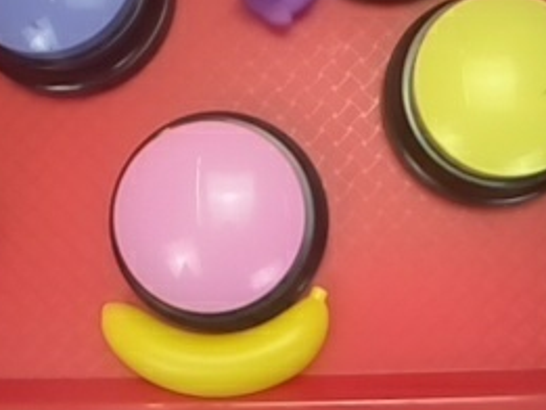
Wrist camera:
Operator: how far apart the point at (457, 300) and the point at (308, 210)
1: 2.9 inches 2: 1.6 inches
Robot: 1
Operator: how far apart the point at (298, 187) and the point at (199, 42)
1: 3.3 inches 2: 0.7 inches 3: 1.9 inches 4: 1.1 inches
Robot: 1
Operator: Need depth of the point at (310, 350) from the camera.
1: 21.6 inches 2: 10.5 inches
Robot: 2
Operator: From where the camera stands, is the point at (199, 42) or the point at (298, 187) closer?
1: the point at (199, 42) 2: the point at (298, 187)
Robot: 2
